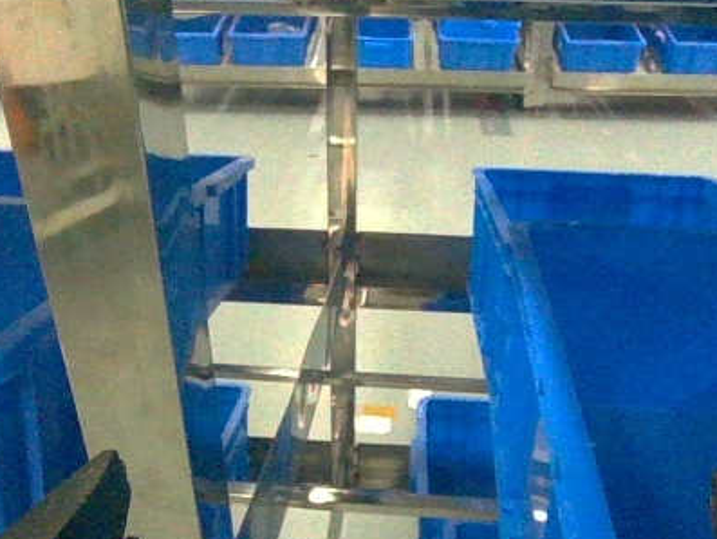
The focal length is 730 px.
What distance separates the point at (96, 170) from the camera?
Close to 7.8 inches.
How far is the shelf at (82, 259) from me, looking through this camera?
8.4 inches, roughly.
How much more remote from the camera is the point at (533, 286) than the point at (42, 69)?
By about 10.5 inches.
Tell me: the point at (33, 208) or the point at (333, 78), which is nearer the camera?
The point at (33, 208) sits closer.
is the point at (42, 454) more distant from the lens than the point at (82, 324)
Yes
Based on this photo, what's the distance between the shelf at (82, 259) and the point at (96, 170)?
It's about 1.1 inches.
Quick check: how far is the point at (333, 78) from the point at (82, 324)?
~29.0 inches
